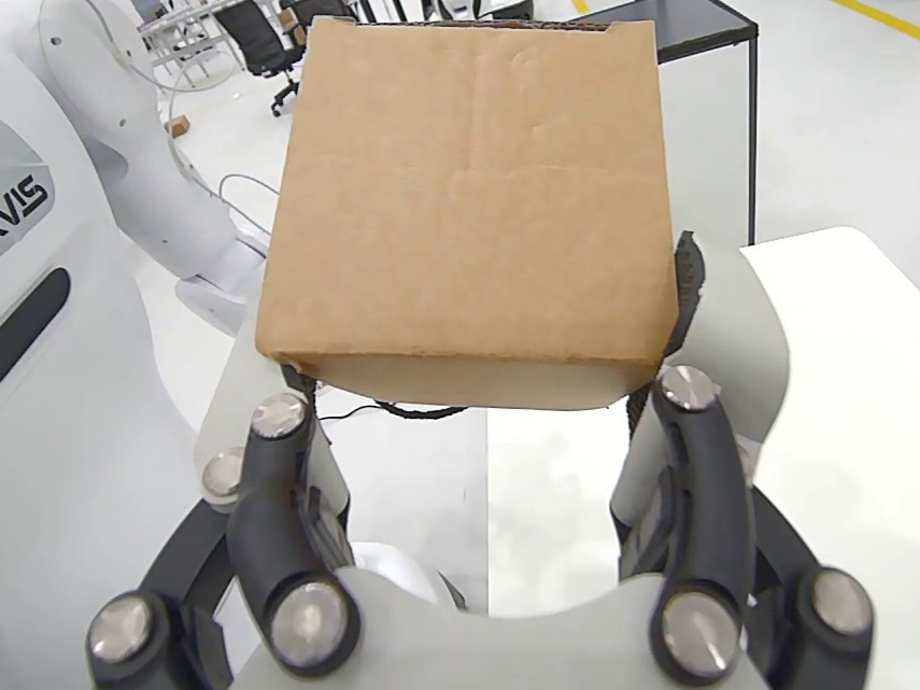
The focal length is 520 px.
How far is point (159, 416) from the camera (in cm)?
36.0
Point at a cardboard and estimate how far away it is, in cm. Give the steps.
Pixel: (472, 241)
Endpoints: (277, 211), (670, 217)
Size in the image = √((670 − 277)² + (217 − 211)²) = 393 px
Actual size ≈ 7.8 cm
Depth = focal length × actual size / size in the image = 520 × 7.8 / 393 = 10.3 cm
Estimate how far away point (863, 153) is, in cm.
206.4
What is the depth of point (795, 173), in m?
2.08
